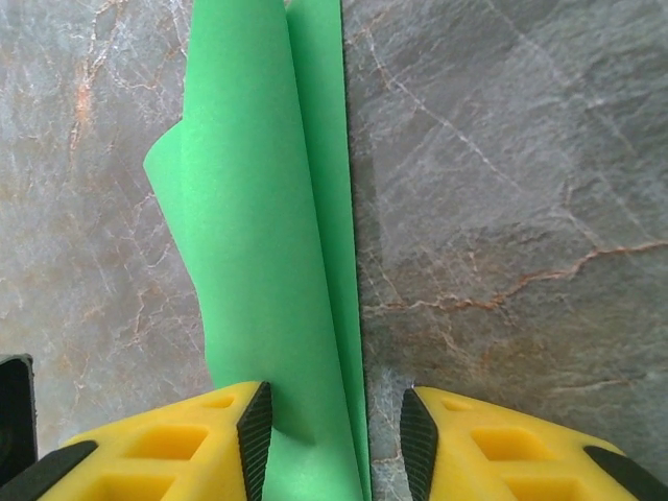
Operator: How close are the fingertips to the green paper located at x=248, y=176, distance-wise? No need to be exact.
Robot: The fingertips are 5 cm from the green paper located at x=248, y=176.
